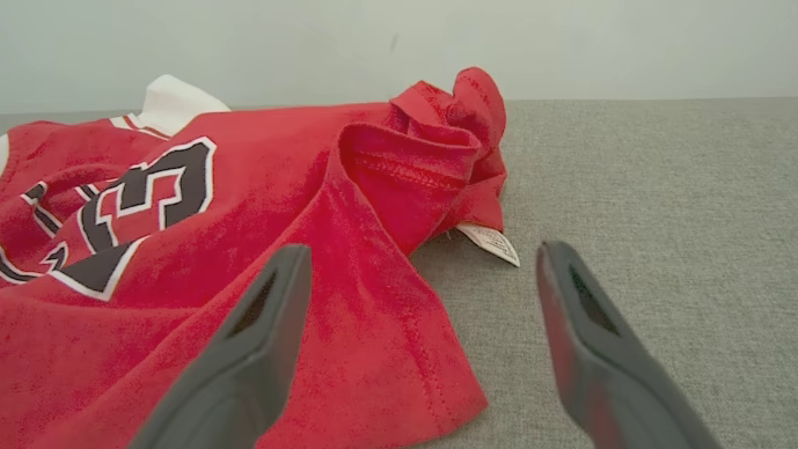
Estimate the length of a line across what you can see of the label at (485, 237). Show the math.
Real size ≈ 2.9 cm
Edge pixels: (461, 224), (518, 255)
Size in pixels = √((518 − 461)² + (255 − 224)²) = 65 px
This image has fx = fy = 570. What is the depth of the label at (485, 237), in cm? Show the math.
Depth = focal length × real size / size in pixels = 570 × 2.9 / 65 = 25.4 cm
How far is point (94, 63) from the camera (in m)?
0.622
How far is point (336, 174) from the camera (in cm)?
20.3
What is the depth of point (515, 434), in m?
0.188
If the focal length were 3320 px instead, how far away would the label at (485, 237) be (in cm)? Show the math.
Depth = focal length × real size / size in pixels = 3320 × 2.9 / 65 = 148.1 cm
